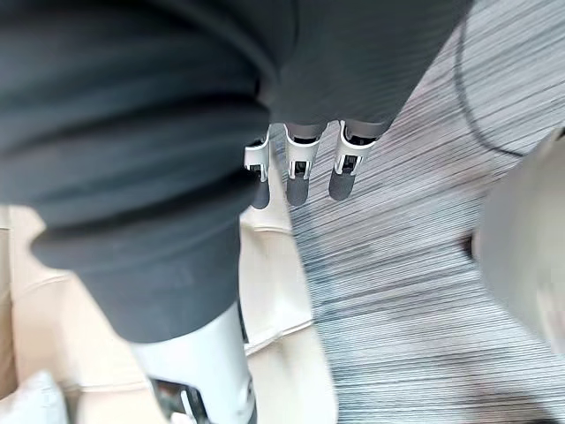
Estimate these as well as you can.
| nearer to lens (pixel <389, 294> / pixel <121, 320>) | pixel <121, 320> |
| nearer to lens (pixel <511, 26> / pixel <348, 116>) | pixel <348, 116> |
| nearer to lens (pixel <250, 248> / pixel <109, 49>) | pixel <109, 49> |
